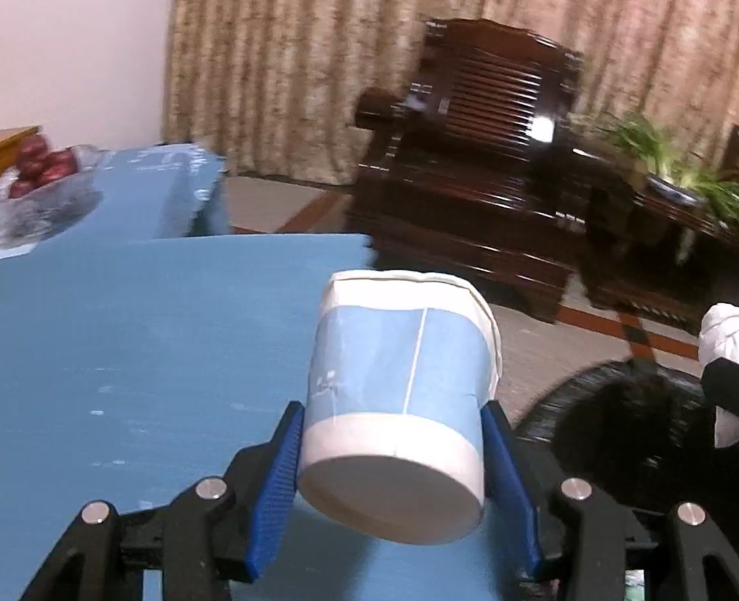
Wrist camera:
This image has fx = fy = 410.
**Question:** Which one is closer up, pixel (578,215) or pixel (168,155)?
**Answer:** pixel (168,155)

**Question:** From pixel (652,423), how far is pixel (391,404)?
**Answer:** I get 37.5 centimeters.

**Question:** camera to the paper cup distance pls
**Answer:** Maybe 9.1 centimeters.

